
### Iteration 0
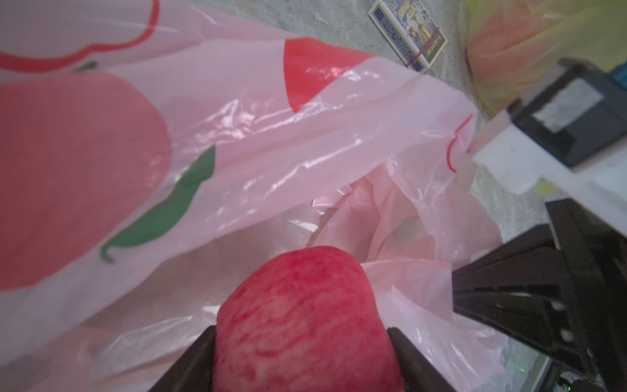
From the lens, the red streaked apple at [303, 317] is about 6.9 cm away.
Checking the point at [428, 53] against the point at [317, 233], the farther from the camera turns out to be the point at [428, 53].
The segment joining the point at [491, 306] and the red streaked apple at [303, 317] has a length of 15.6 cm.

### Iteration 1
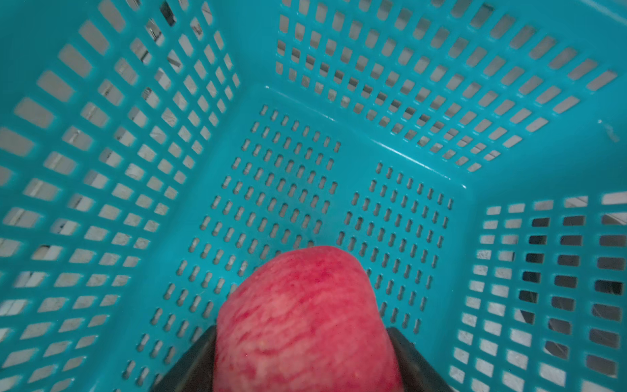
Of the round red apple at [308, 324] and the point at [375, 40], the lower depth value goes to the round red apple at [308, 324].

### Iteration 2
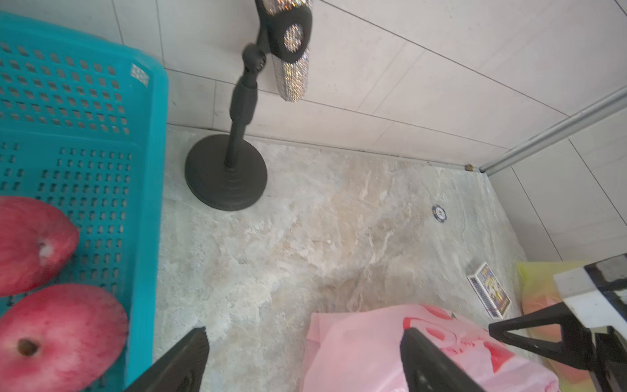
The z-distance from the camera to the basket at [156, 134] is 20.0 cm.
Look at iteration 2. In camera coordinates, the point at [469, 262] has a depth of 47.3 cm.
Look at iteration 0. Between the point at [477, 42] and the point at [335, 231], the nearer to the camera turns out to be the point at [335, 231].
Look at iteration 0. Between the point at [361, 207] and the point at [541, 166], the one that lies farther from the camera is the point at [361, 207].
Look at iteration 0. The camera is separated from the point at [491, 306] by 15.6 cm.
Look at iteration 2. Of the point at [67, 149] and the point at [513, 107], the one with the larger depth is the point at [513, 107].
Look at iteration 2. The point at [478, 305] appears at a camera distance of 43.3 cm.
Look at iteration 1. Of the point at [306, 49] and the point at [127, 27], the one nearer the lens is the point at [127, 27].
